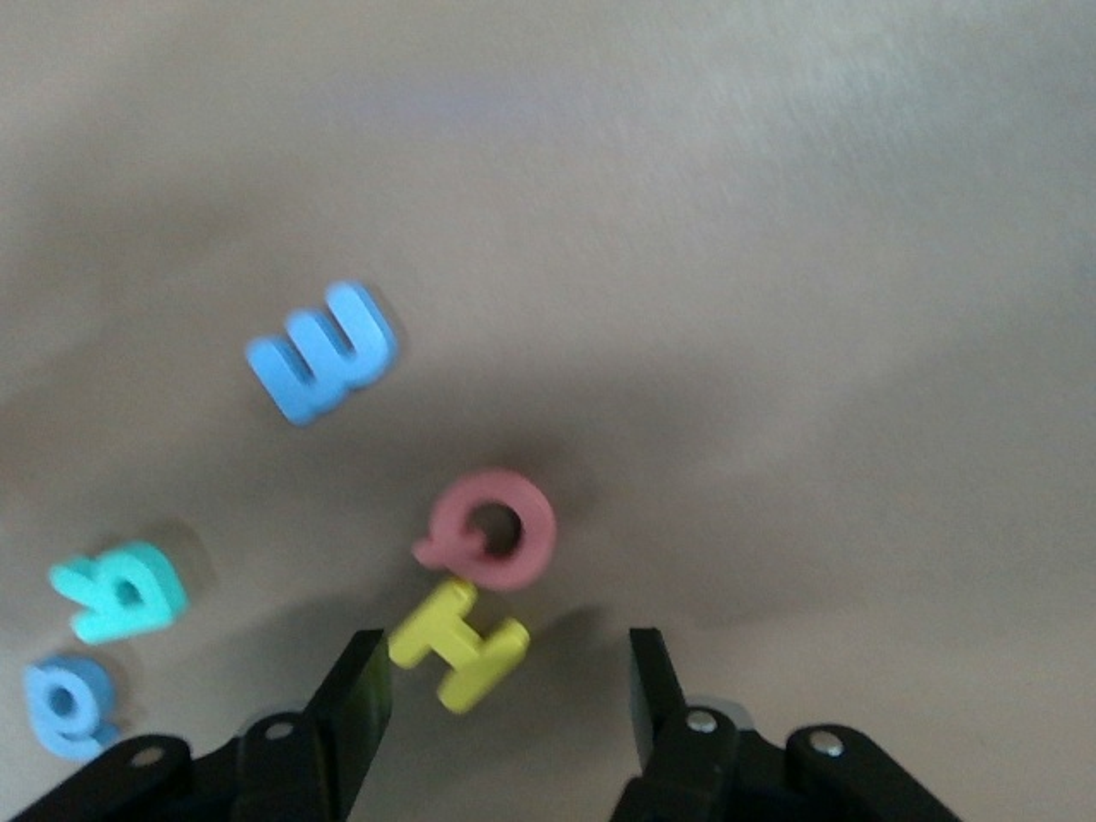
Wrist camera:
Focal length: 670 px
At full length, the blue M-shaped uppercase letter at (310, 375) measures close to 4 cm.
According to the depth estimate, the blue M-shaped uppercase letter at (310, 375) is 18 cm from the camera.
